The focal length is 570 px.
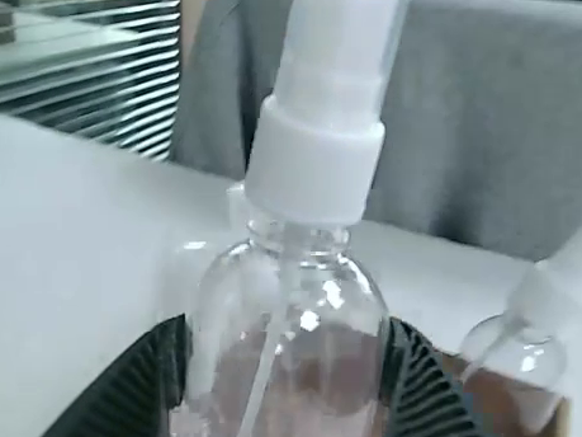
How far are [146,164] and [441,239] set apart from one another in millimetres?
300

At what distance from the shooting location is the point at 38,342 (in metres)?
0.344

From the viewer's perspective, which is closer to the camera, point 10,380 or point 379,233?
point 10,380

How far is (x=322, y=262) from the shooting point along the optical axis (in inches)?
4.32

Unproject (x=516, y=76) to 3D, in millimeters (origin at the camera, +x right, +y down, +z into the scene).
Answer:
(149, -93, 383)

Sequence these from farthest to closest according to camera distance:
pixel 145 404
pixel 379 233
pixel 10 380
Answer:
pixel 379 233 > pixel 10 380 > pixel 145 404

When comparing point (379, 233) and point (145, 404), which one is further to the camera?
point (379, 233)

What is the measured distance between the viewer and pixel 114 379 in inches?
4.12

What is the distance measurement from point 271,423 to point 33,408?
0.232 metres

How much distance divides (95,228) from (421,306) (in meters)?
0.265

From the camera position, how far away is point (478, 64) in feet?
1.281

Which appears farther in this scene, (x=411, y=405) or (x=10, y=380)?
(x=10, y=380)

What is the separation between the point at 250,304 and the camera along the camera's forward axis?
0.112 m

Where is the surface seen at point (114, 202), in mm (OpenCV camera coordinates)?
(-155, -14, 506)

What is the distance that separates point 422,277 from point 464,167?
0.086 m

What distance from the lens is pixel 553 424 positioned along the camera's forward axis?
0.740 ft

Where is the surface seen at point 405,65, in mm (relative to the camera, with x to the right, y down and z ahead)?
(80, -107, 409)

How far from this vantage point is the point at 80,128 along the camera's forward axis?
101.3 centimetres

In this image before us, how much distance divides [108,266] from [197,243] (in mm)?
70

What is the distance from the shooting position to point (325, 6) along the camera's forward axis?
3.50 inches

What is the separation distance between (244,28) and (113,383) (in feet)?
1.373

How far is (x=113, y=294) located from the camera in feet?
1.277

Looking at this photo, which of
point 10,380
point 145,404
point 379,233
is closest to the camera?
point 145,404
